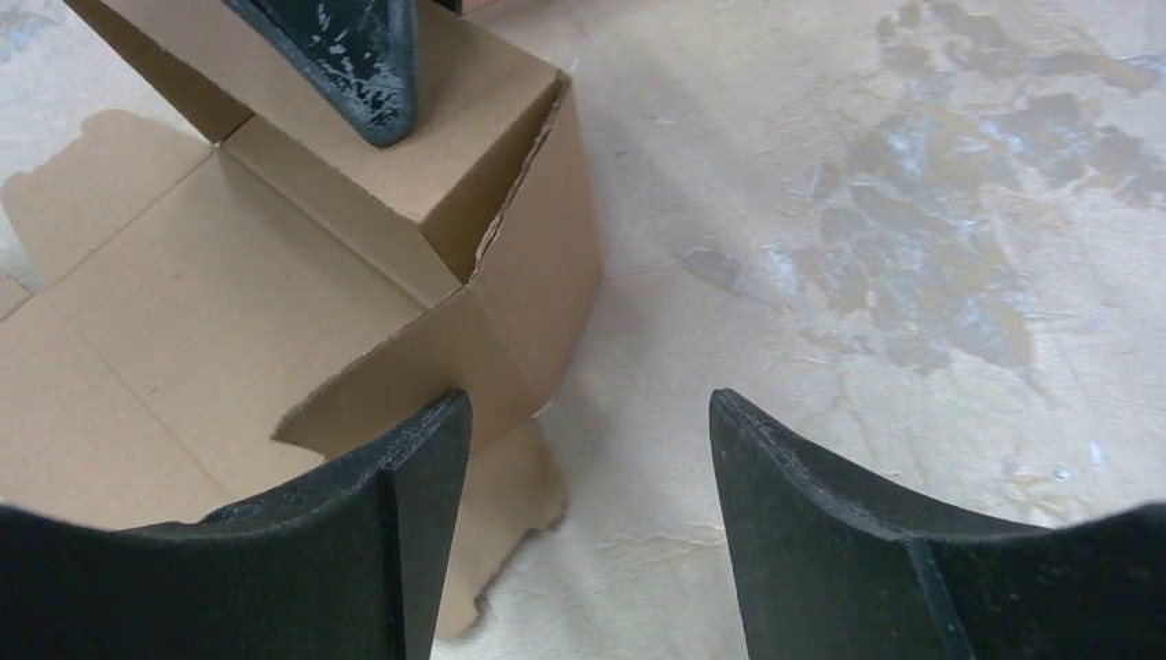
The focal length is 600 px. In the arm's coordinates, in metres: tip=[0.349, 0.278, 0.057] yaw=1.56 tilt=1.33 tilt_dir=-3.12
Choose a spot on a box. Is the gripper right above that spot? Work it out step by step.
Box: at (297, 275)
Where the gripper would land: (606, 448)
Offset right in the picture ≈ -0.120 m
Offset up in the picture ≈ 0.071 m
Picture right, in the arm's axes = (cos(yaw), sin(yaw)) = (cos(1.56), sin(1.56)) = (0.011, 1.000)
Picture up, in the arm's axes = (-sin(yaw), cos(yaw)) = (-1.000, 0.011)
Move = offset right * picture right + offset up * picture up = -0.120 * (0.011, 1.000) + 0.071 * (-1.000, 0.011) = (-0.072, -0.119) m
New position = tip + move = (0.349, 0.278) + (-0.072, -0.119) = (0.277, 0.159) m
Length of the move = sqrt((-0.072)^2 + (-0.119)^2) = 0.139 m
Lined up (within 0.02 m)? 0.139 >= 0.02, so no
